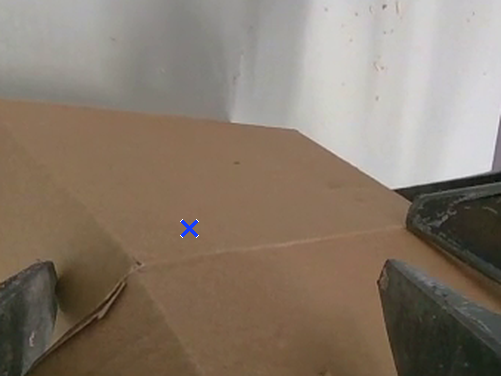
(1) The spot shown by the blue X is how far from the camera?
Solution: roughly 0.150 m
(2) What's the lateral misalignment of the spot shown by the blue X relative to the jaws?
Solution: 0.005 m left
